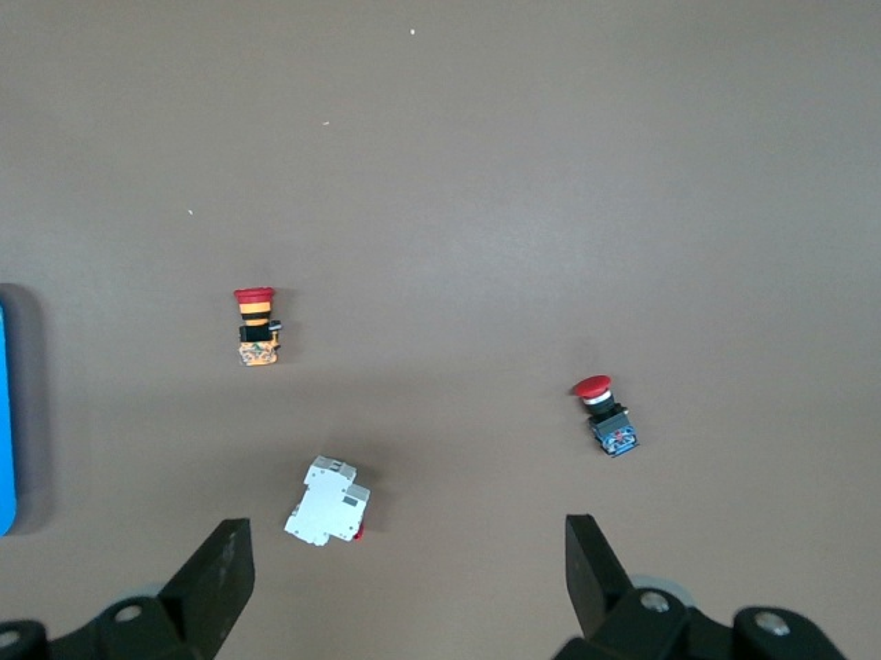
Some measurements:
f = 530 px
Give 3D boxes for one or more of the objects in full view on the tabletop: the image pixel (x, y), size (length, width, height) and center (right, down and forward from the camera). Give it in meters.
1. red emergency stop button: [592, 387]; [0.037, 0.017, 0.032]; [0.155, 0.057, 0.545] m

